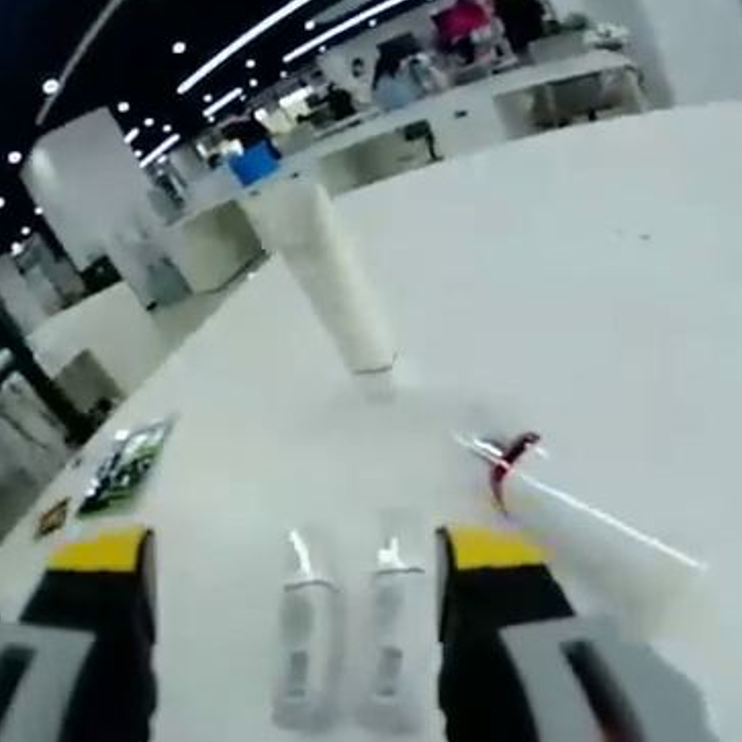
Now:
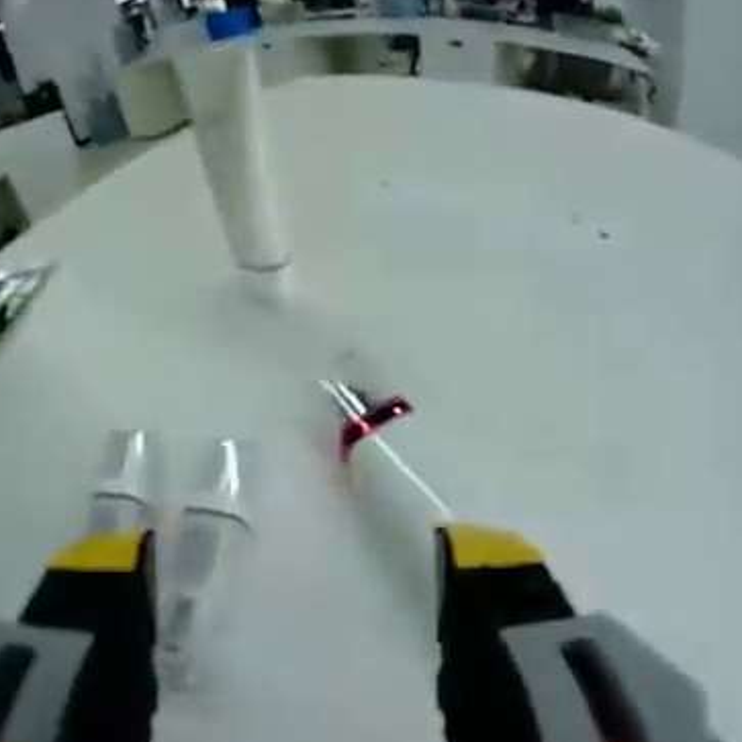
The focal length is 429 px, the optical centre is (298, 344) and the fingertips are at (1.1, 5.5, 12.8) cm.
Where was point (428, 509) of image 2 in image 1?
[594, 524]
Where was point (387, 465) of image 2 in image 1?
[538, 493]
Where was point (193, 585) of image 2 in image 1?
[392, 633]
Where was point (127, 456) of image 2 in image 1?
[297, 550]
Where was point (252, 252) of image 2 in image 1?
[364, 357]
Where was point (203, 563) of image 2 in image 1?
[393, 613]
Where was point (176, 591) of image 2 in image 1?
[378, 643]
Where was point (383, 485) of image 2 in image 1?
[545, 512]
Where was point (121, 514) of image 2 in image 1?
[311, 597]
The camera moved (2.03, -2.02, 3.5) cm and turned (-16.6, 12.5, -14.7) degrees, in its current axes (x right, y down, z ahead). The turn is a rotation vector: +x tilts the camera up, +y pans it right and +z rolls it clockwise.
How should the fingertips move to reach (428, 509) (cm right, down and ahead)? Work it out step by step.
Same point in image 1: (594, 524)
Lens distortion: too large to triangulate
Depth ~ 17.6 cm
Right of the camera ~ 5.8 cm
Down from the camera ~ 7.4 cm
From the fingertips = (right, down, depth) - fingertips = (5.8, 7.4, 17.6) - (1.1, 5.5, 12.8) = (4.7, 1.9, 4.8) cm
Between the fingers? no
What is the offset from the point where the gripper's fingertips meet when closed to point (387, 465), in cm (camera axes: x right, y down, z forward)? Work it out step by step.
Same point in image 1: (538, 493)
Lens distortion: too large to triangulate
Depth ~ 18.4 cm
Right of the camera ~ 4.0 cm
Down from the camera ~ 5.4 cm
From the fingertips = (right, down, depth) - fingertips = (4.0, 5.4, 18.4) - (1.1, 5.5, 12.8) = (2.9, -0.1, 5.6) cm
Between the fingers? no
